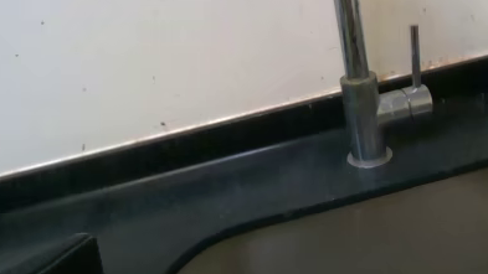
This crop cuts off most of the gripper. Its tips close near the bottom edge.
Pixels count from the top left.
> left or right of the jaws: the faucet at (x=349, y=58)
Right.
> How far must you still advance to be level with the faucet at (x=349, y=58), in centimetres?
32.4 centimetres.
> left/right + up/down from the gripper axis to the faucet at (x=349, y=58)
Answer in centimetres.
Right by 4.6 centimetres, then down by 6.1 centimetres.
